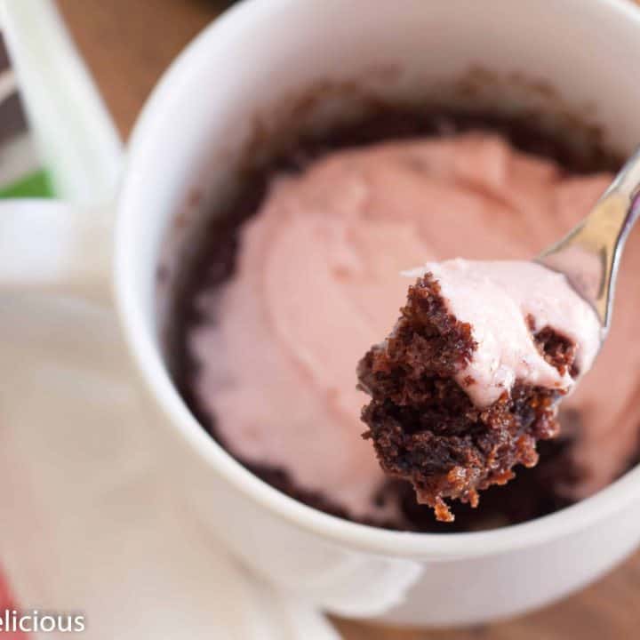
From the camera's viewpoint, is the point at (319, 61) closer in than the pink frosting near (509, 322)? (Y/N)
N

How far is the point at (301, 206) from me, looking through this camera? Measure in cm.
Approximately 28.2 cm

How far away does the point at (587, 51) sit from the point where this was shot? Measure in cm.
Approximately 25.3 cm

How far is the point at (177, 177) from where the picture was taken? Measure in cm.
Approximately 25.7 cm

